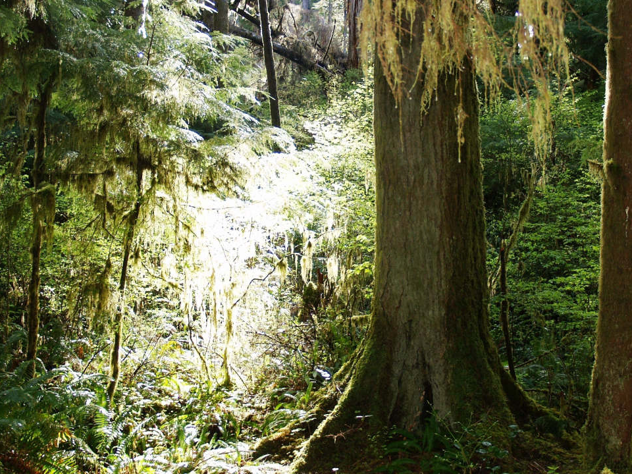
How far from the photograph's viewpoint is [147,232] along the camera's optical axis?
546 cm

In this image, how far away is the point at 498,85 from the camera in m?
2.16

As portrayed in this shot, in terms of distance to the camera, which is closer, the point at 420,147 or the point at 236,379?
the point at 420,147

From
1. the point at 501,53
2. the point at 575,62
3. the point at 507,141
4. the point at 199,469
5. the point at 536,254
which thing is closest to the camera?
the point at 501,53

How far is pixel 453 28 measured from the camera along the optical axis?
2125 millimetres

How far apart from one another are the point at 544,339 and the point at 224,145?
4170 mm

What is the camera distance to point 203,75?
585 cm

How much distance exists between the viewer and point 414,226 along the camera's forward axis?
14.1 feet

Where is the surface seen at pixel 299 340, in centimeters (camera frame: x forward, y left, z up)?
(740, 23, -148)

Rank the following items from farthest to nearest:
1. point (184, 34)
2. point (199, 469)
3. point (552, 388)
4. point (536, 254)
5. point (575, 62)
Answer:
point (575, 62) > point (536, 254) > point (184, 34) > point (552, 388) > point (199, 469)

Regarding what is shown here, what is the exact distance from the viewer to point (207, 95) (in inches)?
217

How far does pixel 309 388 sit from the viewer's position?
5156 mm

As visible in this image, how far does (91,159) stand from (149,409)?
2730 mm

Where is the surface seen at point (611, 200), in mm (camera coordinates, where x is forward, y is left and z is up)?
(3263, -1897, 234)

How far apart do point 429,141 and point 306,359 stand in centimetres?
356

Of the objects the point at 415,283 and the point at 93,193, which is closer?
the point at 415,283

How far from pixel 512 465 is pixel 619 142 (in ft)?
7.48

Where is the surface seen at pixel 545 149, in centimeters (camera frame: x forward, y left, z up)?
(250, -112, 43)

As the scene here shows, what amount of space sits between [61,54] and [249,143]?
192 cm

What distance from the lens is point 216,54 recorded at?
6.18 m

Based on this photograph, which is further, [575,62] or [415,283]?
[575,62]

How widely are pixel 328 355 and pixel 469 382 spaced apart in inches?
111

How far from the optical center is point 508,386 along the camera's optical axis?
4.23m
